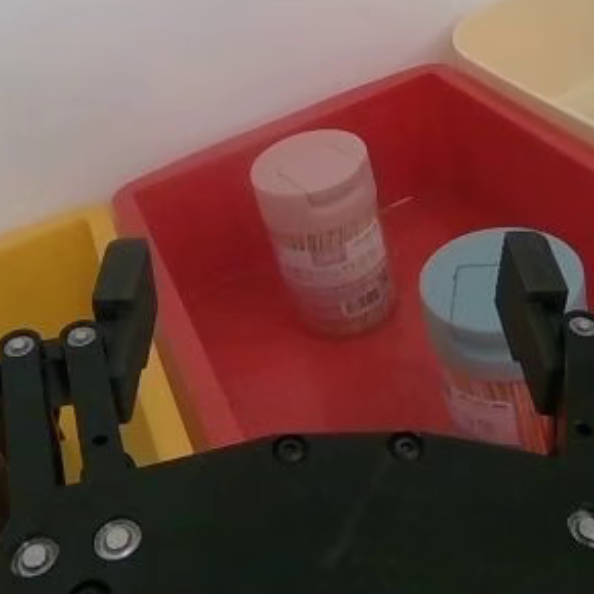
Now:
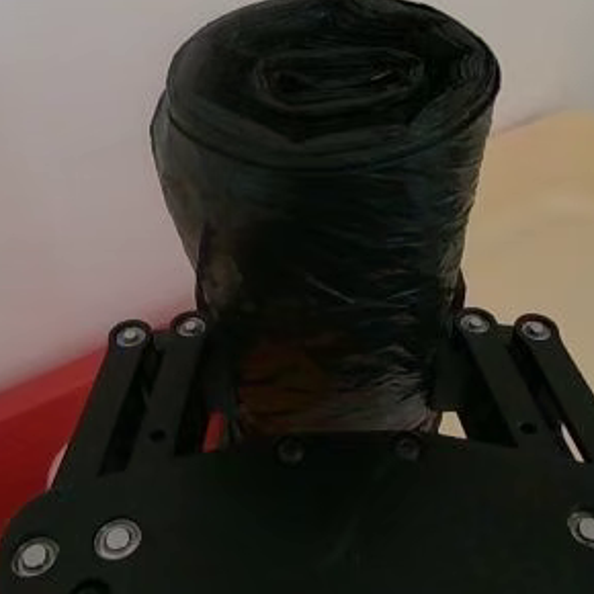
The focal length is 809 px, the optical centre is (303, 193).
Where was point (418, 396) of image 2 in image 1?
moved
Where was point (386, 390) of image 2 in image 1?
moved
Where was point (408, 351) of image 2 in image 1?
moved
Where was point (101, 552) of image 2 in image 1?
on the gripper
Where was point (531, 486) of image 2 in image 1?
on the gripper
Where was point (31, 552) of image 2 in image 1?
on the gripper
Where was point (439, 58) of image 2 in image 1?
on the gripper
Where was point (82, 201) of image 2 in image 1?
out of view
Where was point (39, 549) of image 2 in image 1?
on the gripper
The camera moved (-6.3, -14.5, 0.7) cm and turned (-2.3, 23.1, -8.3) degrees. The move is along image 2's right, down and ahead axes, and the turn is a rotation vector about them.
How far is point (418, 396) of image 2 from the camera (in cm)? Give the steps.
In image 1: it moved, so can't triangulate
Depth by eye ≈ 15.2 cm
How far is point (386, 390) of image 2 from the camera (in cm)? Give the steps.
In image 1: it moved, so can't triangulate
Depth by eye ≈ 14.6 cm
